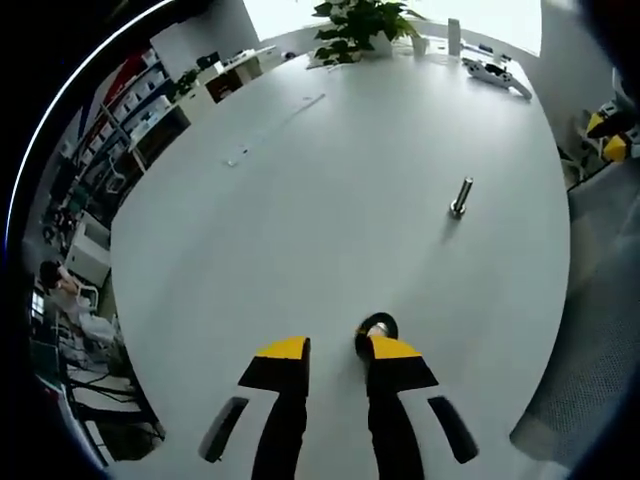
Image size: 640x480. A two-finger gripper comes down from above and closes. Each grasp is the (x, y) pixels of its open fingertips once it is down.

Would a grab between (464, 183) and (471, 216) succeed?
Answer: Yes

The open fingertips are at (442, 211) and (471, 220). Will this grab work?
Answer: No

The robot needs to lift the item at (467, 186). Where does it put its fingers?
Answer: [[455, 183], [469, 214]]

